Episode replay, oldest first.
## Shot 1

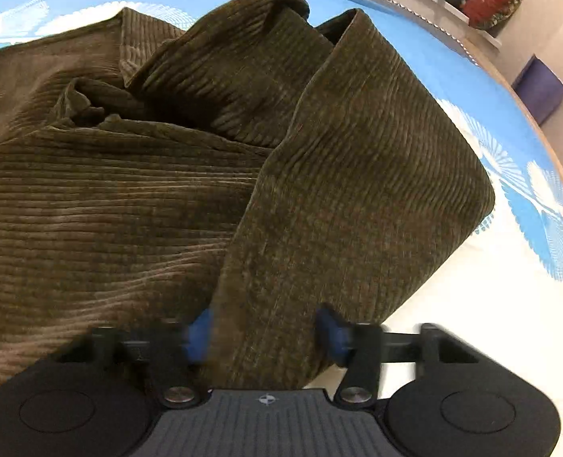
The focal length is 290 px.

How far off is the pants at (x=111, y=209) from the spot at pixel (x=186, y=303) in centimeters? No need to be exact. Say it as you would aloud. six centimetres
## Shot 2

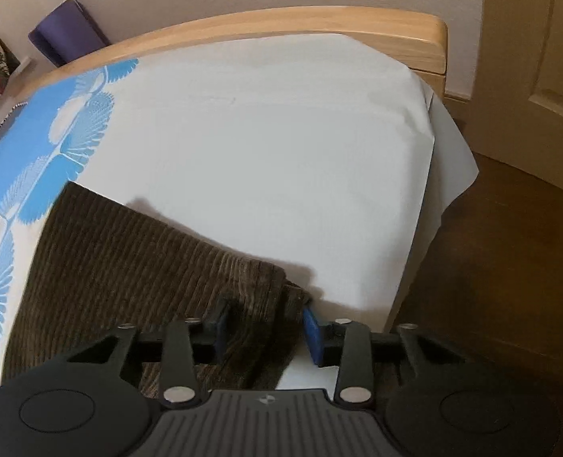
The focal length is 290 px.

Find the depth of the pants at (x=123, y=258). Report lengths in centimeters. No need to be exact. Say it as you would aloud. seventeen centimetres
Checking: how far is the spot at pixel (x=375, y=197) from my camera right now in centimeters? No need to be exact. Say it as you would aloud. eighteen centimetres
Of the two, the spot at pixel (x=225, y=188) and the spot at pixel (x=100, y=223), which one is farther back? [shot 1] the spot at pixel (x=225, y=188)
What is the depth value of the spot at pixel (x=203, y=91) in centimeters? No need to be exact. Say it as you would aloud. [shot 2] twenty-nine centimetres
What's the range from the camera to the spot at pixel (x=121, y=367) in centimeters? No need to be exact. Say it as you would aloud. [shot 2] six centimetres
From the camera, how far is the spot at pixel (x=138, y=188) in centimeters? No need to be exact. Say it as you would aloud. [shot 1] fifteen centimetres
